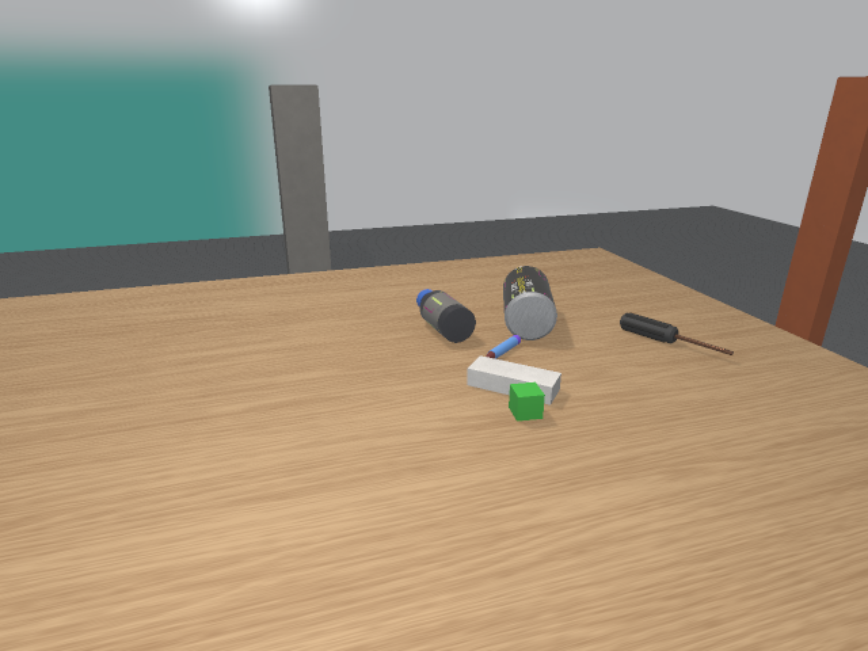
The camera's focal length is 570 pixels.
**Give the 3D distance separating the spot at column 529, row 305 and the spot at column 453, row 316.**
3.8 in.

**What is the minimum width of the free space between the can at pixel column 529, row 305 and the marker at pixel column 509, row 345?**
0.2 in.

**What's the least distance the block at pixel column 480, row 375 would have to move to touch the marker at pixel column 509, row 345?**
0.4 in.

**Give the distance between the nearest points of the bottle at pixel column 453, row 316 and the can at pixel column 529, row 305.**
1.4 in.

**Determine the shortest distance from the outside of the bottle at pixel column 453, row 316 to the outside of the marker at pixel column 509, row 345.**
1.7 in.

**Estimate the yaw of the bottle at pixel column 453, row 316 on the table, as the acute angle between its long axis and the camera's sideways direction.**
66 deg.

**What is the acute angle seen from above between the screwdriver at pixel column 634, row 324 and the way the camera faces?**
43 deg.

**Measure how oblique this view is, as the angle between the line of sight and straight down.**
67 deg.

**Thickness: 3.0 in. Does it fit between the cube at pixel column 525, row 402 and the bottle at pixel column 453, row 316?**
Yes.

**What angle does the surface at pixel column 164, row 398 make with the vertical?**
90 deg.

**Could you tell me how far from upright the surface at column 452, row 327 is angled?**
0 deg.

